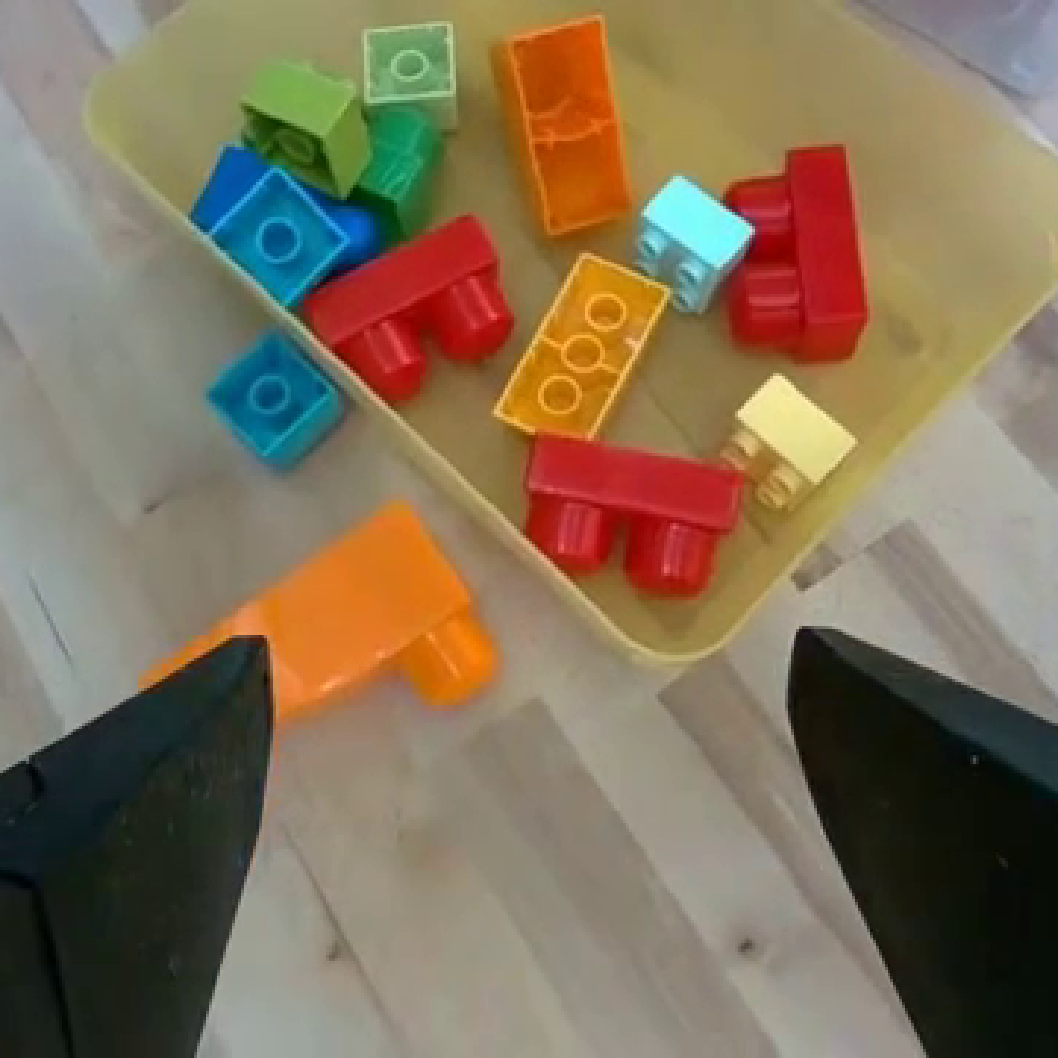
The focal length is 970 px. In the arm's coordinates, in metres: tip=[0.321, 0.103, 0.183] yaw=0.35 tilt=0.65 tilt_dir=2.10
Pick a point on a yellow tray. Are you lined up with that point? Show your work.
Yellow tray: pixel (750, 77)
Where the gripper would land if it went straight down: (583, 762)
Error right in the picture ≈ 0.068 m
Error up in the picture ≈ 0.242 m
Picture right, in the arm's axes = (cos(yaw), sin(yaw)) = (cos(0.35), sin(0.35)) = (0.939, 0.343)
Picture up, in the arm's axes = (-sin(yaw), cos(yaw)) = (-0.343, 0.939)
Move = error right · picture right + error up · picture up = 0.068 · (0.939, 0.343) + 0.242 · (-0.343, 0.939) = (-0.019, 0.251) m
Goal = tip + move = (0.321, 0.103) + (-0.019, 0.251) = (0.302, 0.354) m
Distance to move = √((-0.019)² + 0.251²) = 0.252 m
Lined up (within 0.02 m)? 0.252 ≥ 0.02, so no
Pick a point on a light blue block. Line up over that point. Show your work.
Light blue block: pixel (692, 233)
Where the gripper would land if it went straight down: (583, 762)
Error right in the picture ≈ 0.039 m
Error up in the picture ≈ 0.158 m
Picture right, in the arm's axes = (cos(yaw), sin(yaw)) = (cos(0.35), sin(0.35)) = (0.939, 0.343)
Picture up, in the arm's axes = (-sin(yaw), cos(yaw)) = (-0.343, 0.939)
Move = error right · picture right + error up · picture up = 0.039 · (0.939, 0.343) + 0.158 · (-0.343, 0.939) = (-0.018, 0.162) m
Goal = tip + move = (0.321, 0.103) + (-0.018, 0.162) = (0.303, 0.265) m
Distance to move = √((-0.018)² + 0.162²) = 0.163 m
Lined up before moving (within 0.02 m)? 0.163 ≥ 0.02, so no
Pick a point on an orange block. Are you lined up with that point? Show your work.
Orange block: pixel (548, 60)
Where the gripper would land if it went straight down: (583, 762)
Error right in the picture ≈ -0.004 m
Error up in the picture ≈ 0.213 m
Picture right, in the arm's axes = (cos(yaw), sin(yaw)) = (cos(0.35), sin(0.35)) = (0.939, 0.343)
Picture up, in the arm's axes = (-sin(yaw), cos(yaw)) = (-0.343, 0.939)
Move = error right · picture right + error up · picture up = -0.004 · (0.939, 0.343) + 0.213 · (-0.343, 0.939) = (-0.077, 0.199) m
Goal = tip + move = (0.321, 0.103) + (-0.077, 0.199) = (0.244, 0.302) m
Distance to move = √((-0.077)² + 0.199²) = 0.213 m
Lined up (within 0.02 m)? 0.213 ≥ 0.02, so no
